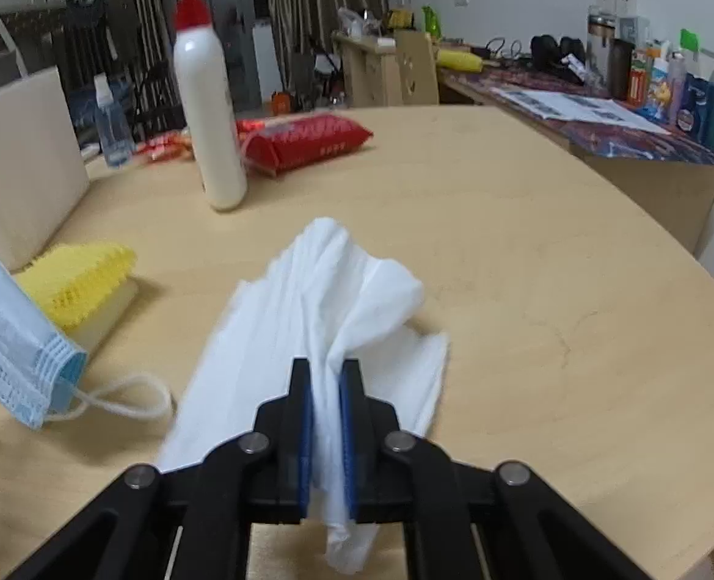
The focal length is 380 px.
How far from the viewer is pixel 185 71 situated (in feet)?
0.675

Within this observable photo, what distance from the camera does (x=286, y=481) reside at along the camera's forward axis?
68 mm

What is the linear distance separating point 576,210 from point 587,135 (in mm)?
255

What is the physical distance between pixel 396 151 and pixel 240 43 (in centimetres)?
355.7

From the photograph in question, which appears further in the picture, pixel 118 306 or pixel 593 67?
pixel 593 67

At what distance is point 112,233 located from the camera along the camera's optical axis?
0.270 metres

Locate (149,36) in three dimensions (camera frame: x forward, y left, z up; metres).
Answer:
(2.478, 1.875, 2.343)

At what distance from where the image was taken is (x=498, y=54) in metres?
1.088

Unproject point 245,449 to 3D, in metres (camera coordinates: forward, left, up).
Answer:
(0.073, 0.023, -0.035)

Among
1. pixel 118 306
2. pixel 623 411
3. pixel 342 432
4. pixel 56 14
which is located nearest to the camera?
pixel 342 432

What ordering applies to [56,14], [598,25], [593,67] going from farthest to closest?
[56,14], [593,67], [598,25]

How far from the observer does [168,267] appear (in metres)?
0.229

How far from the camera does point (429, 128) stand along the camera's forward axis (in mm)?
420

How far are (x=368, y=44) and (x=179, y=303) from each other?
1.737 metres

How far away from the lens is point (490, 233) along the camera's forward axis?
24.6cm

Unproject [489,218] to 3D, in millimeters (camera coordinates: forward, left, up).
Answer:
(260, -98, 51)

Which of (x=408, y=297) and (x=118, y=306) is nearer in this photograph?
(x=408, y=297)

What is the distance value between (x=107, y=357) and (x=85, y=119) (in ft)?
9.932

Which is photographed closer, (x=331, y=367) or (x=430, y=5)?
(x=331, y=367)

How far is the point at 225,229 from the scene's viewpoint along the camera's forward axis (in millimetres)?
260

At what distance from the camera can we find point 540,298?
19.7 centimetres

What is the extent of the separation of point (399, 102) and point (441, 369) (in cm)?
157.2

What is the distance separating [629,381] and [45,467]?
285mm
